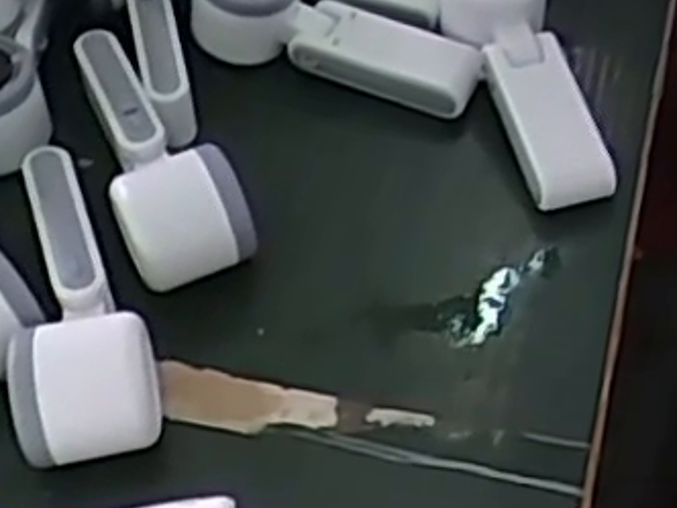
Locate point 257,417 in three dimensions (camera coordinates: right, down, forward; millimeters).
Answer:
(-36, 73, 546)

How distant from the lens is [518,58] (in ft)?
2.088

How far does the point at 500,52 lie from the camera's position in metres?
0.637

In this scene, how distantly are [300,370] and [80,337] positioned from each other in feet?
0.325

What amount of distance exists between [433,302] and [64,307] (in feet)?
0.556

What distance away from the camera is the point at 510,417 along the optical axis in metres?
0.533

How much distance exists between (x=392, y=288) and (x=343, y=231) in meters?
0.049

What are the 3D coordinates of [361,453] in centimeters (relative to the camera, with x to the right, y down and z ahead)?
(1.0, 8.7, 53.1)

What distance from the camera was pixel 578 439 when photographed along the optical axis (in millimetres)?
523

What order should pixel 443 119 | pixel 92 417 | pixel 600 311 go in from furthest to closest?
1. pixel 443 119
2. pixel 600 311
3. pixel 92 417

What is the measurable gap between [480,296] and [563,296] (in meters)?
0.040

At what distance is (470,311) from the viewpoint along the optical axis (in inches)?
22.57

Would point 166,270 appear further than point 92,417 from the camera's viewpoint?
Yes

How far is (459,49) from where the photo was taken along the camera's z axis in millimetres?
652

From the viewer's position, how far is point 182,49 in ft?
2.165

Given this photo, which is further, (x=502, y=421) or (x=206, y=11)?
(x=206, y=11)

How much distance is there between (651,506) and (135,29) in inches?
22.67

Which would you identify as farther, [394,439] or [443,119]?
[443,119]

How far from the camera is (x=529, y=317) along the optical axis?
0.564 metres

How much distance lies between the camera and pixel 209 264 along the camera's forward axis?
582 millimetres

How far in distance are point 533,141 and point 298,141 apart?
134 millimetres

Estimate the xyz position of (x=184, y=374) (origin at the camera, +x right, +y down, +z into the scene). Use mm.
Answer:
(-70, 55, 560)

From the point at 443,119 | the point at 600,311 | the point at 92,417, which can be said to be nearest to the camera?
the point at 92,417
